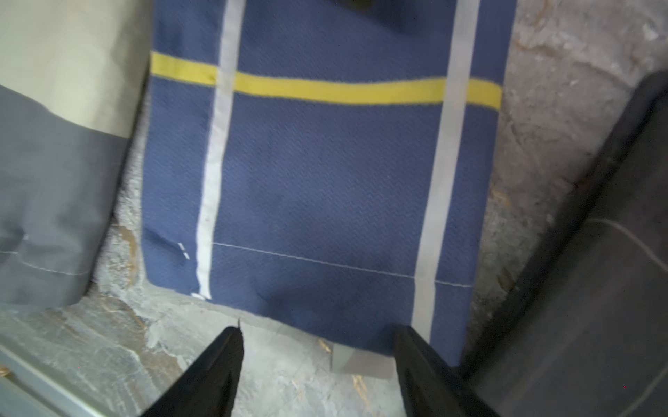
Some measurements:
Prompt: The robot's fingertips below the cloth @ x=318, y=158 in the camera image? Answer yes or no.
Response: Yes.

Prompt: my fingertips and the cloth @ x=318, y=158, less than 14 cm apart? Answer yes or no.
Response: Yes.

